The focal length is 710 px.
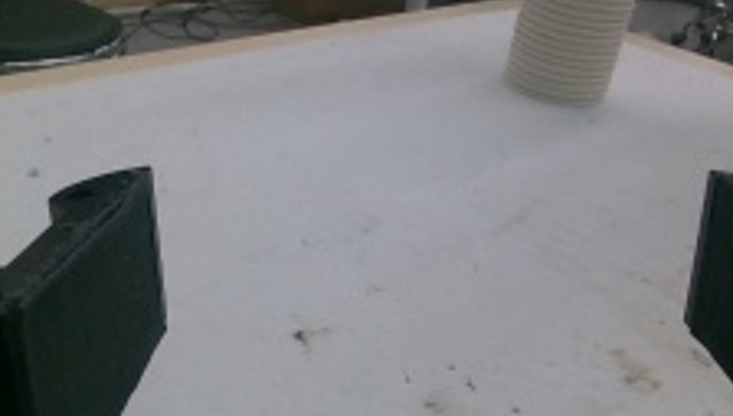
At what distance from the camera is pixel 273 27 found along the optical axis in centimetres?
261.0

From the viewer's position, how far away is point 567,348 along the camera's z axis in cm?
25.5

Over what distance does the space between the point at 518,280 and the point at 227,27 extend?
7.947ft

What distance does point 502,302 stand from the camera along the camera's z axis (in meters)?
0.273

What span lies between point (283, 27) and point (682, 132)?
7.559 feet

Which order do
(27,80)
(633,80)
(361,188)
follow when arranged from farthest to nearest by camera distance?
(633,80) > (27,80) > (361,188)

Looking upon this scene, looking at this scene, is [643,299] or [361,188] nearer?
[643,299]

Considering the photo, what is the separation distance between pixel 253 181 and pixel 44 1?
1079mm

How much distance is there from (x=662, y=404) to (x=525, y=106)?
10.25 inches

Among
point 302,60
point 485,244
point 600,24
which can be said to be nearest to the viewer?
point 485,244

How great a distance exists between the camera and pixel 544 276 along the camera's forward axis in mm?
293

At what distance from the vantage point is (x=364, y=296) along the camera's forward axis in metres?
0.266

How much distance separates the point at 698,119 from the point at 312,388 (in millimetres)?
377

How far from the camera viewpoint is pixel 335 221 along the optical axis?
310mm

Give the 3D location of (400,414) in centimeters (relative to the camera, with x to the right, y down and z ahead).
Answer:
(1.1, 6.3, 21.8)

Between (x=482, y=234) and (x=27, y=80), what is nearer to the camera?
(x=482, y=234)

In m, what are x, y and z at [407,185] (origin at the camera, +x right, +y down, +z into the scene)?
(0.020, -0.011, 0.348)

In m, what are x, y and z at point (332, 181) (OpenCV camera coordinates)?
(-0.016, -0.013, 0.341)

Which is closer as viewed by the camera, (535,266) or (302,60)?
(535,266)

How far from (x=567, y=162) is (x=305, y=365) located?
223 mm

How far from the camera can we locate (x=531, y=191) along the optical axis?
0.358 meters

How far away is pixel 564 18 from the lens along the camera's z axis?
0.446 metres

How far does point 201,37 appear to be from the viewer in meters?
2.420
